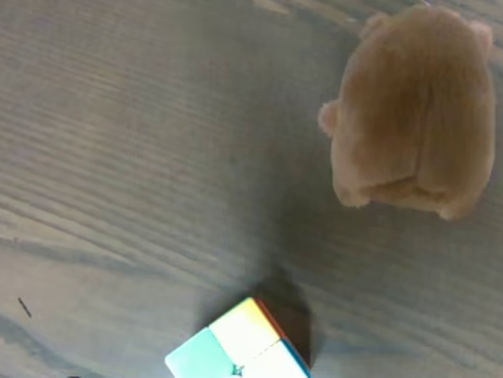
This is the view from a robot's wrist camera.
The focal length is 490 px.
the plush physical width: 7.7 cm
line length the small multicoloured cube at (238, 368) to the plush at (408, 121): 13.7 cm
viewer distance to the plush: 22.3 cm
